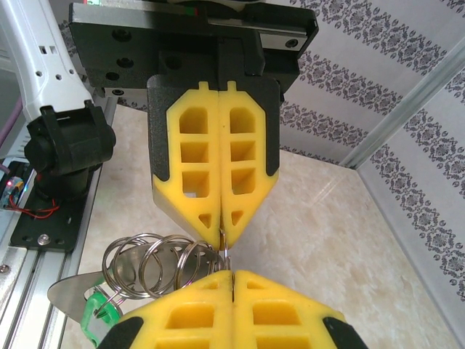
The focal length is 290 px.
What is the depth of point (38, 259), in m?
0.348
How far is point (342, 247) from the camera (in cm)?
61.1
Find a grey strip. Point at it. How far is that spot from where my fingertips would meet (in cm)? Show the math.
Where the fingertips would meet: at (234, 285), depth: about 9.3 cm
Grey strip: at (453, 63), depth: about 69.9 cm
Ahead = object depth - fingertip depth = 69.9 - 9.3 = 60.6 cm
Right of the fingertips: about 54.4 cm
Down from the fingertips: about -31.7 cm
Distance = sqrt(ahead^2 + right^2 + down^2) = sqrt(60.6^2 + 54.4^2 + (-31.7)^2) = 87.4 cm
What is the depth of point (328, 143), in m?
0.881
